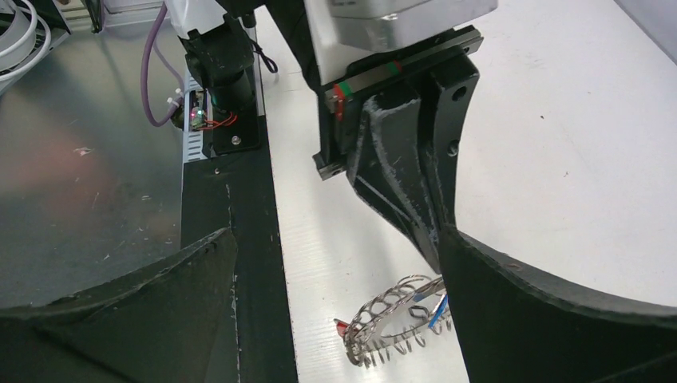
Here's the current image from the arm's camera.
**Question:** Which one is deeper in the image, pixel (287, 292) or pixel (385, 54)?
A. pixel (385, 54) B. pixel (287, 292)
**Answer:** B

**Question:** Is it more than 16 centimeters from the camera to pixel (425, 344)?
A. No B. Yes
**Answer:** B

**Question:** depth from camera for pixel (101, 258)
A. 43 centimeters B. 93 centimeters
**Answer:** A

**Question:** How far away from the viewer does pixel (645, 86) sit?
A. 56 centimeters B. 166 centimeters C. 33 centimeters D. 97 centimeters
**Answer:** A

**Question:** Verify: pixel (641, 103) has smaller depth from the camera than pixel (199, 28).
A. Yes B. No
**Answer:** B

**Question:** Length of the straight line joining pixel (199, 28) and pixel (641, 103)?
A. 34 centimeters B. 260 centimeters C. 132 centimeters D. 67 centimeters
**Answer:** D

